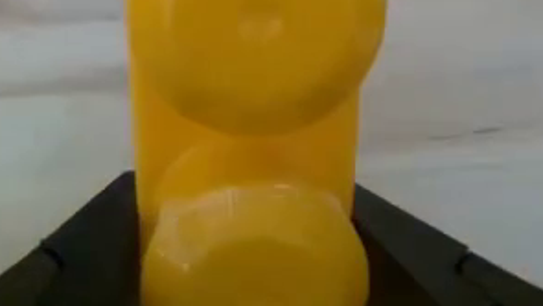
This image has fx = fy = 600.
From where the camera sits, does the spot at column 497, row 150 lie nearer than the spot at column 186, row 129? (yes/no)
no
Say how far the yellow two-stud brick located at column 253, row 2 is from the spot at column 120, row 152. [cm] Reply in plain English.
Close to 10.5 centimetres.
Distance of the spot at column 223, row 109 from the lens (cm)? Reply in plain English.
Somewhere near 7.1 centimetres.
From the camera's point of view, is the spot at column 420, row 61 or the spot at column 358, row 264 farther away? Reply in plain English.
The more distant is the spot at column 420, row 61.
